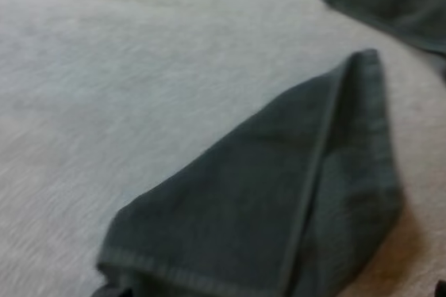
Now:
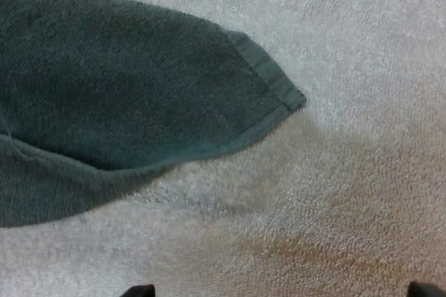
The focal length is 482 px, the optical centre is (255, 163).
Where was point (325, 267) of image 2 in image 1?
out of view
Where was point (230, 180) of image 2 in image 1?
out of view
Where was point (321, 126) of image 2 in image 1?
out of view
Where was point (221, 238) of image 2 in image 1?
out of view
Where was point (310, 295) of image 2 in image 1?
out of view
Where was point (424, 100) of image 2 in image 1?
out of view
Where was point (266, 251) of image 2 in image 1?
out of view
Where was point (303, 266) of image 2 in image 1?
out of view
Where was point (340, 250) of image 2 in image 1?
out of view
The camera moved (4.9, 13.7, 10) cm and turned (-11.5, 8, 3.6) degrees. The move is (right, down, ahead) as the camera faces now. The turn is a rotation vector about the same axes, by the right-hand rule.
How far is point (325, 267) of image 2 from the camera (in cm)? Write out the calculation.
Same point in image 1: out of view, so can't triangulate
Estimated depth ≈ 30.7 cm
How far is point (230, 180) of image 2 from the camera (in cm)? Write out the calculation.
Same point in image 1: out of view, so can't triangulate
Estimated depth ≈ 31.0 cm
